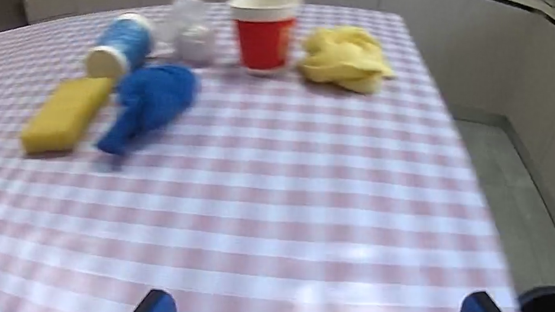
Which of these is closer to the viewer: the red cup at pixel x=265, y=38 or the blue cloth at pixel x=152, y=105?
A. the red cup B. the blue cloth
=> B. the blue cloth
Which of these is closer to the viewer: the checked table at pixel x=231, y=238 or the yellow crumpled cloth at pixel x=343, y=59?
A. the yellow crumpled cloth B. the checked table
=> B. the checked table
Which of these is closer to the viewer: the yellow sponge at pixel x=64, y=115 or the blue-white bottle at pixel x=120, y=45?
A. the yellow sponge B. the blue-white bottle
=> A. the yellow sponge
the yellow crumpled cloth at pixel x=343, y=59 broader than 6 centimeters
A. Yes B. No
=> A. Yes
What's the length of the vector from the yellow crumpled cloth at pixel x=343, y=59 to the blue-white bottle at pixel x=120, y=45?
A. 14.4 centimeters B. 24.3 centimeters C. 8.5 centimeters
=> B. 24.3 centimeters
